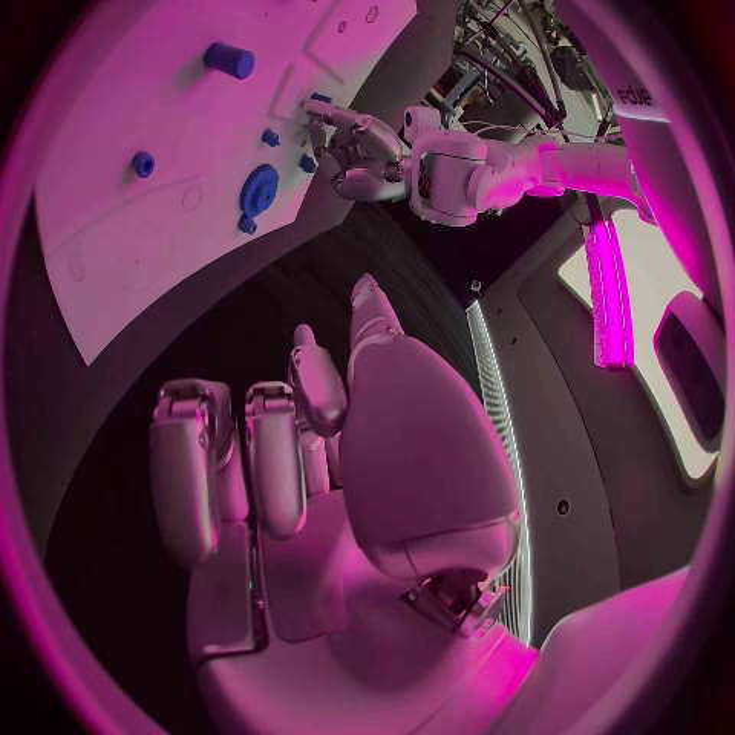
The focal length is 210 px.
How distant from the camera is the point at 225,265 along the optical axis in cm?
27.4

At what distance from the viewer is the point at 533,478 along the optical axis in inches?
40.51

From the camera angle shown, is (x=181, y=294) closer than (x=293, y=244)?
Yes

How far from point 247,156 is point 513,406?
1938mm

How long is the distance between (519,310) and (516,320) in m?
0.125

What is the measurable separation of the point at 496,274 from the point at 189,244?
10.014 feet

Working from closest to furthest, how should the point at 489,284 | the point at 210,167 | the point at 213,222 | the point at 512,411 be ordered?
the point at 210,167
the point at 213,222
the point at 512,411
the point at 489,284

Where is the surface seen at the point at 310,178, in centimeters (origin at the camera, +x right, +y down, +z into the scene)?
(-9.4, -27.8, 31.1)

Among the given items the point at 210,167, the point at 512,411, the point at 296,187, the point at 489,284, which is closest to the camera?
the point at 210,167

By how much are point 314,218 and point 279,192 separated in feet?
0.784

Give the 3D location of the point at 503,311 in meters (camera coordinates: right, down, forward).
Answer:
(1.648, -0.525, 2.039)

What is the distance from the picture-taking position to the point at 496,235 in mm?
2101

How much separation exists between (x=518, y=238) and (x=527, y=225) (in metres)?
0.211

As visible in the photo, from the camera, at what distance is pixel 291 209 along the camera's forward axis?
33.7cm

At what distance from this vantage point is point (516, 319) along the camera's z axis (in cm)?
181.2

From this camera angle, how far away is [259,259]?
1.208 ft

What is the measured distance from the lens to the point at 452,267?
7.687 feet

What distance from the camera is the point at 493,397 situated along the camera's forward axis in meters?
1.654

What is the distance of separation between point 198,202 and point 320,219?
451mm

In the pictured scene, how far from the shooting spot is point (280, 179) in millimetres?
244

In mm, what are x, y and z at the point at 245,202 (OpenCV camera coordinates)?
(-142, -162, 199)

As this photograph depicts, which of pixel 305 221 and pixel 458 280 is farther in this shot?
pixel 458 280

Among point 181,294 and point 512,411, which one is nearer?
point 181,294
